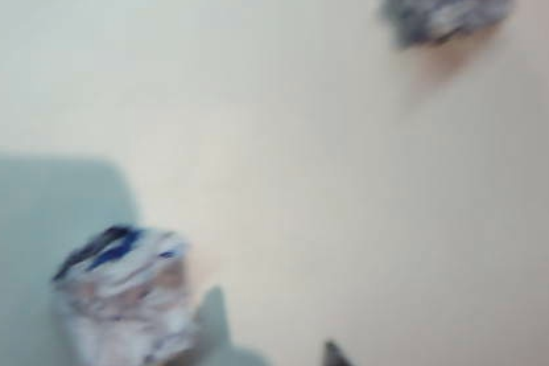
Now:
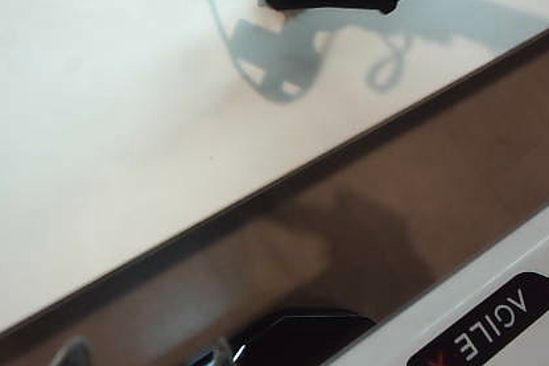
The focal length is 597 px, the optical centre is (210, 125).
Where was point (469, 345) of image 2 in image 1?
out of view
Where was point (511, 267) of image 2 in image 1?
out of view
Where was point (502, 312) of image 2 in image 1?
out of view
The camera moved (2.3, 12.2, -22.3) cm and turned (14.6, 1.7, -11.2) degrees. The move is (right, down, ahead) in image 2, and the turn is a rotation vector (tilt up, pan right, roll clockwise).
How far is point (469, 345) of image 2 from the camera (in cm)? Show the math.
Same point in image 1: out of view, so can't triangulate
Depth ~ 34.7 cm
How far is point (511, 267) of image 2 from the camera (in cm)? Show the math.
Same point in image 1: out of view, so can't triangulate
Depth ~ 37.7 cm
